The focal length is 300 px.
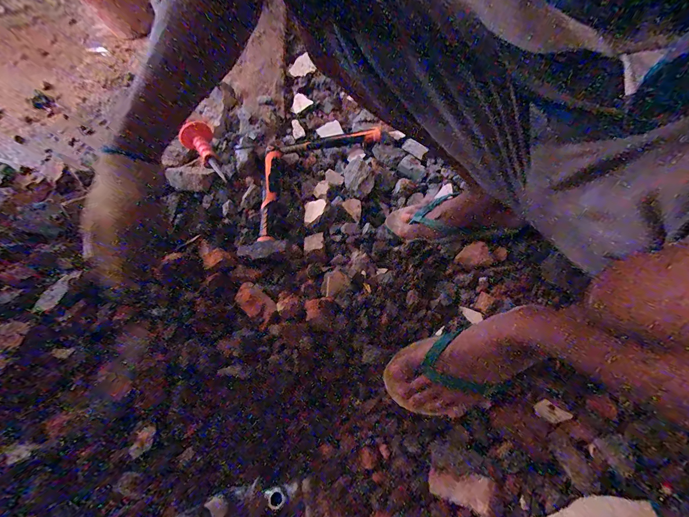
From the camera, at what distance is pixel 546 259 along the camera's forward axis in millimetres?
492

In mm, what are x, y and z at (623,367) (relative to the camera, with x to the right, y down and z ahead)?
(358, 139, 389)

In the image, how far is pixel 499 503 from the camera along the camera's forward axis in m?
0.375

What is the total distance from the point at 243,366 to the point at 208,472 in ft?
0.510

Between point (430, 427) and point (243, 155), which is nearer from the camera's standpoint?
point (430, 427)

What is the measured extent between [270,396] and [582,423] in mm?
441

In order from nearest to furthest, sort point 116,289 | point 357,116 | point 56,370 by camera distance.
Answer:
point 56,370, point 116,289, point 357,116

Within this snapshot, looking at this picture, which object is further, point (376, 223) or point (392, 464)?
point (376, 223)

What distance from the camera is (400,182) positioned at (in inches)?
27.72

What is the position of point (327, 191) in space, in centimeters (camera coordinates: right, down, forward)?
(-3.9, -15.2, 68.6)

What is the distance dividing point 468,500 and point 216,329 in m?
0.448

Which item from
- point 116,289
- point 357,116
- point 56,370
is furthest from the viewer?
point 357,116

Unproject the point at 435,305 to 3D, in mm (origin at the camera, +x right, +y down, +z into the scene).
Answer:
(165, 86, 547)

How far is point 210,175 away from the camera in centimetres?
69.2

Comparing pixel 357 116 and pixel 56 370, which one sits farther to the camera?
pixel 357 116

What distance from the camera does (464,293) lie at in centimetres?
54.7

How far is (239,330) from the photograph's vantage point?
0.527 meters

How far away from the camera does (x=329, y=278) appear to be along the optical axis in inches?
22.64

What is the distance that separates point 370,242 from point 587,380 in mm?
402

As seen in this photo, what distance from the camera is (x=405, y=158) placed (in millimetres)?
727

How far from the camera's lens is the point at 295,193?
675 millimetres

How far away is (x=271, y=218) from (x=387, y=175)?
0.289m

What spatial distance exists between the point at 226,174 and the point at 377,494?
26.69 inches
